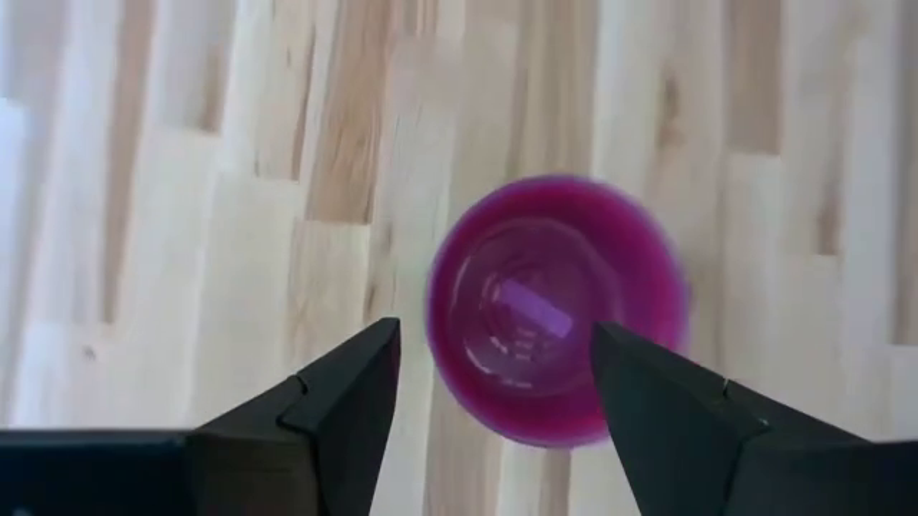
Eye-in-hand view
the purple bowl located at (x=555, y=260) offset from gripper (L/R): right by 3.8 centimetres
tool tip to the purple bowl located at (x=555, y=260) along axis: 13.1 centimetres
